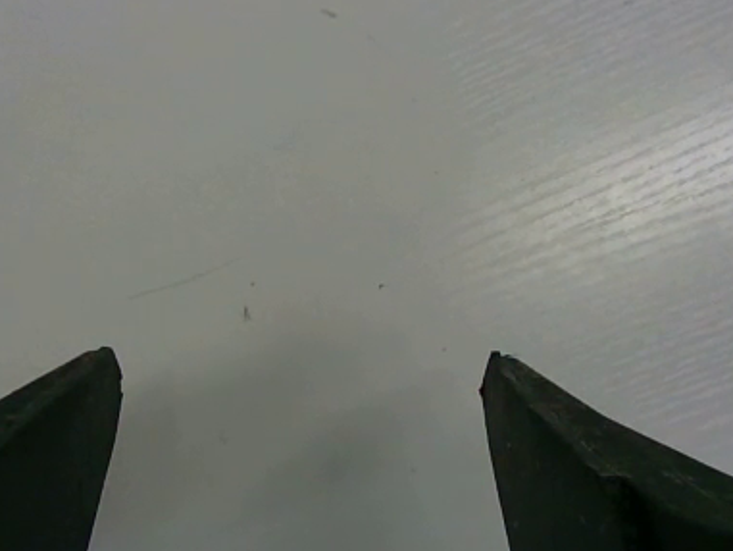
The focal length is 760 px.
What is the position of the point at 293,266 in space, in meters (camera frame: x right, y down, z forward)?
(-0.022, -0.003, 0.225)

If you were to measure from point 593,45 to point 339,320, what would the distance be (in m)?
0.11

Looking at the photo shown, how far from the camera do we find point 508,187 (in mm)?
220

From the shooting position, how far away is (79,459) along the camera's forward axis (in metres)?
0.13

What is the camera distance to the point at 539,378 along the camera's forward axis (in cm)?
12.8

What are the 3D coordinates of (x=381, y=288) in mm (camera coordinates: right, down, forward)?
(4, 4, 222)

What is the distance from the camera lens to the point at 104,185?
0.758ft

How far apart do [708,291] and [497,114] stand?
0.08 meters

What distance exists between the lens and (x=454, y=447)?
0.22 m

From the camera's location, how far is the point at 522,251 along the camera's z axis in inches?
8.62

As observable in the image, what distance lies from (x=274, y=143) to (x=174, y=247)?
4.4 cm

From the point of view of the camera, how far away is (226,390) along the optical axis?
224 mm

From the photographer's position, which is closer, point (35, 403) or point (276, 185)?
point (35, 403)

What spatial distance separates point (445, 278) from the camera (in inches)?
8.68

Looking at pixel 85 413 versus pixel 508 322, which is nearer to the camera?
pixel 85 413

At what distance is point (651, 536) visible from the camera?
0.07 meters

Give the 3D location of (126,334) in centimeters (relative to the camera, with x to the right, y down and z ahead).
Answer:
(-7.4, 1.8, 22.8)

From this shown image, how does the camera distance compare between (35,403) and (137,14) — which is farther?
(137,14)

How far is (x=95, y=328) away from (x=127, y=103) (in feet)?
0.23

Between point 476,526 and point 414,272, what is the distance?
7.5 centimetres
